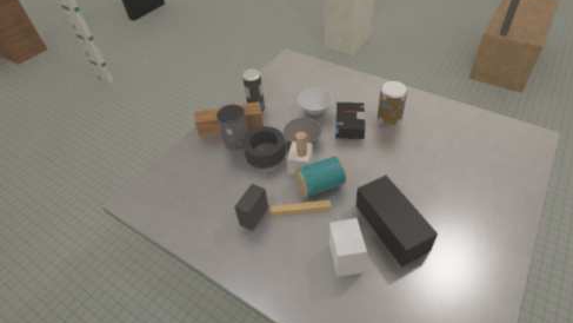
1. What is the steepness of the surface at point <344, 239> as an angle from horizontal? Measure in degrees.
0 degrees.
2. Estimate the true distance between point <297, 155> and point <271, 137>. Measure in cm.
12.4 cm.
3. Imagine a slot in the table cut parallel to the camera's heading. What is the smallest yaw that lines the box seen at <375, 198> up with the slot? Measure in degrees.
21 degrees.
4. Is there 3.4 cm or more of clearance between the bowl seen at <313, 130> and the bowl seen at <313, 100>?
No.
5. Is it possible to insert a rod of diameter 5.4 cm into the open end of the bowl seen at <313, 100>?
Yes.
